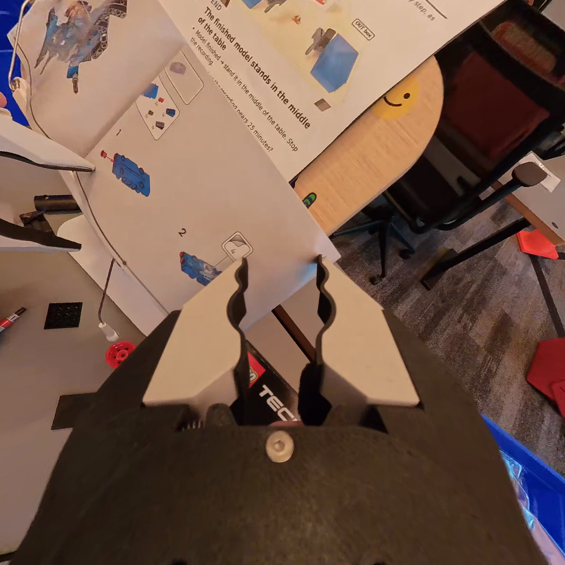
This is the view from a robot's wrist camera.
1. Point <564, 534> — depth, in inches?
Somewhere near 11.6 in.
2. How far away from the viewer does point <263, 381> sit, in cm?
It's about 15.1 cm away.
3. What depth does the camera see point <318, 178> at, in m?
0.146 m from the camera.
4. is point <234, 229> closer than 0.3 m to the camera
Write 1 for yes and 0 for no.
1
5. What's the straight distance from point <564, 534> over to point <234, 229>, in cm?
approx 53.4 cm
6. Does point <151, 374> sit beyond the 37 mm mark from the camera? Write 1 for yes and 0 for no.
1
